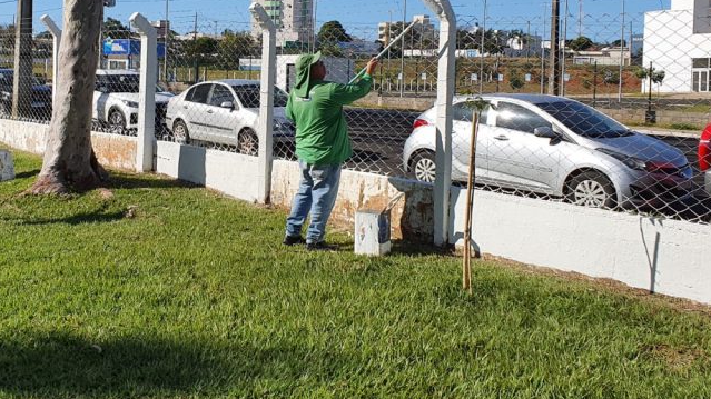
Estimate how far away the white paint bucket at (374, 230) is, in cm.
628.1
